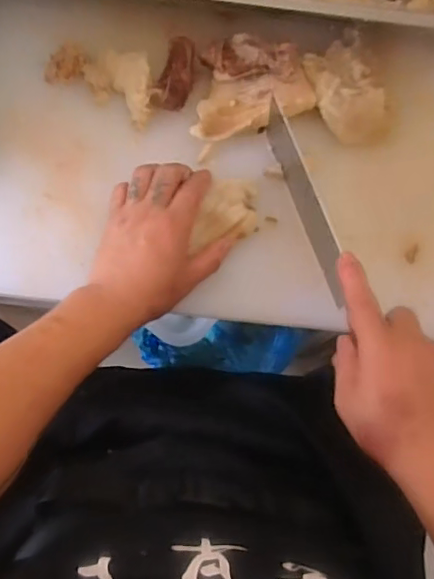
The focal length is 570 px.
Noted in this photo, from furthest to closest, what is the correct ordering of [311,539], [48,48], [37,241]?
[48,48]
[37,241]
[311,539]

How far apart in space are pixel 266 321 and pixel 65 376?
210 mm

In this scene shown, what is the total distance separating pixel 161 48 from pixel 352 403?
15.04 inches

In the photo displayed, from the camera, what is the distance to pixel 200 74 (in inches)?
22.99

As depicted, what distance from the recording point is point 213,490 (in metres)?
0.41

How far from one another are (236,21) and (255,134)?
0.364ft

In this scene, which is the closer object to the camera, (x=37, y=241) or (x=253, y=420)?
(x=37, y=241)

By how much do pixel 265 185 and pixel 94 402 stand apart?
0.880 feet

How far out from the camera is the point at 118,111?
562 mm

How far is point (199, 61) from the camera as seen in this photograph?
0.58 meters

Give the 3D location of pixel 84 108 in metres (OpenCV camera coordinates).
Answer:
(-0.129, -0.167, 0.558)

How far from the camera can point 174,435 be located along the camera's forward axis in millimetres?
547

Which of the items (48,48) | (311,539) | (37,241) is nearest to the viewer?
(311,539)

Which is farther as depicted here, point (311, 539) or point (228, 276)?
point (228, 276)

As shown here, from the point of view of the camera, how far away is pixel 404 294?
0.55 metres

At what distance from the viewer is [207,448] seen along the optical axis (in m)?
0.54

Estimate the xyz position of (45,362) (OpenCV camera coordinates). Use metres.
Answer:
(-0.124, 0.054, 0.393)

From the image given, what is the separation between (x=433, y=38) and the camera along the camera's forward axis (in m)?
0.63

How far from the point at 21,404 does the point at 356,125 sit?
397 millimetres

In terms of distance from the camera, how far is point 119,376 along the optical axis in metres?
0.58

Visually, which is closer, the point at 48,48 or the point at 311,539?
the point at 311,539

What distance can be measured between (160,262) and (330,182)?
19.9 cm

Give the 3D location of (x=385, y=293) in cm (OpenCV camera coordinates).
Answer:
(15.3, 0.8, 54.8)
